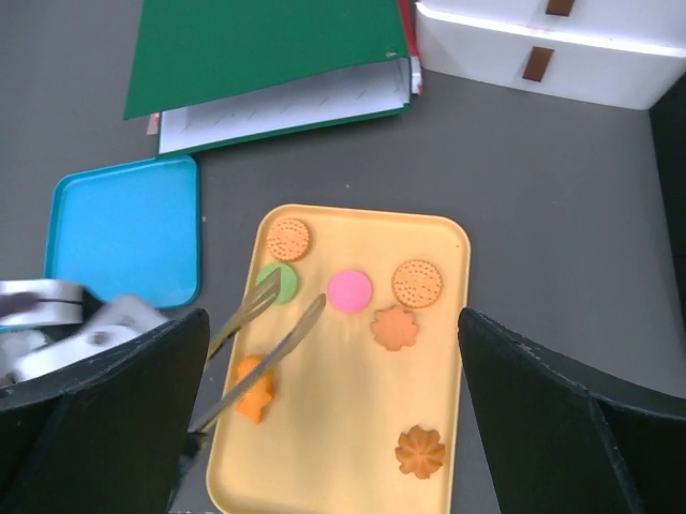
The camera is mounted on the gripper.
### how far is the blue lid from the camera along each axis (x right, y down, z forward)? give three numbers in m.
(-0.258, -0.048, 0.494)

